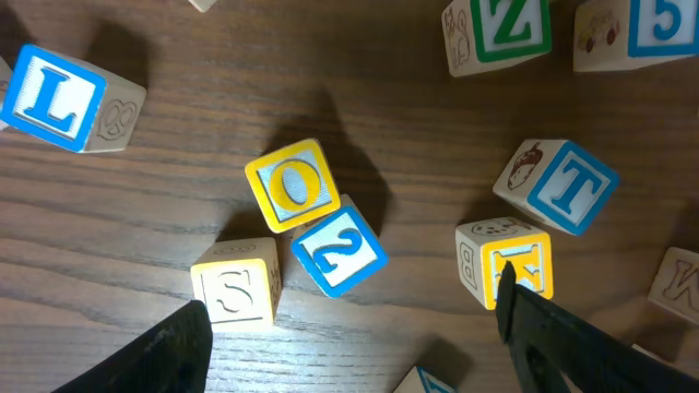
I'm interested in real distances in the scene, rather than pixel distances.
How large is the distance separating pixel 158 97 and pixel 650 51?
0.663 feet

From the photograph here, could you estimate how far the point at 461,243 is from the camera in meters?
0.167

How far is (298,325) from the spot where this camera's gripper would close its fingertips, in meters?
0.092

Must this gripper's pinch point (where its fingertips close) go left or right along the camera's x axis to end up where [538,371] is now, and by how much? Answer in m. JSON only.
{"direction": "right", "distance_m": 0.043}

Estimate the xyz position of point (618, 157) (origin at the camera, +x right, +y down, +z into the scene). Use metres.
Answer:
(0.136, -0.018, 0.174)

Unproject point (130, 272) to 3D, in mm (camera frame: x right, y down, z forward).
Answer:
(-103, 37, 168)

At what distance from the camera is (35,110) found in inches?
4.95

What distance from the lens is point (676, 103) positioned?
0.172m

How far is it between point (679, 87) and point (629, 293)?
0.106m

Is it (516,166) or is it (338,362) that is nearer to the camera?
(516,166)

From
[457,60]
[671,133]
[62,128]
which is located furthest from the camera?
[671,133]

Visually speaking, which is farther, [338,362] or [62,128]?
[338,362]

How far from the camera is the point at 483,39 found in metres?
0.132

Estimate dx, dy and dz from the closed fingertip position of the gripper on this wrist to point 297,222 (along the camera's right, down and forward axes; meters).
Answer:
(-0.019, -0.024, 0.043)

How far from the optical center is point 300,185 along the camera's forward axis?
0.447 ft

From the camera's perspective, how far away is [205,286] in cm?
14.0

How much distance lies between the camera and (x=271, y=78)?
0.158 m

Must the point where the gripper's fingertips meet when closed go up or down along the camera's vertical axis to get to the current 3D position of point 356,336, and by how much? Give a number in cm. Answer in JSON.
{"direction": "down", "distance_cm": 3.8}

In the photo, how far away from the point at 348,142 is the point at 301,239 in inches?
2.06

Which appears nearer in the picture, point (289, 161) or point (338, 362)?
point (289, 161)

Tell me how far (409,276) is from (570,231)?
0.242 feet

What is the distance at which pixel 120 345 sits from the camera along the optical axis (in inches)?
6.85

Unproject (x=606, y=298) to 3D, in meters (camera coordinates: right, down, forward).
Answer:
(0.139, 0.055, 0.186)

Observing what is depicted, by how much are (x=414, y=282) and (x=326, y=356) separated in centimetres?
6.0

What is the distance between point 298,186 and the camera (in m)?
0.136

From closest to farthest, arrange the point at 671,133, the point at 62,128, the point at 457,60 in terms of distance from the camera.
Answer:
the point at 62,128 < the point at 457,60 < the point at 671,133

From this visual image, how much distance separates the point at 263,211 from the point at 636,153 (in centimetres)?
18.2
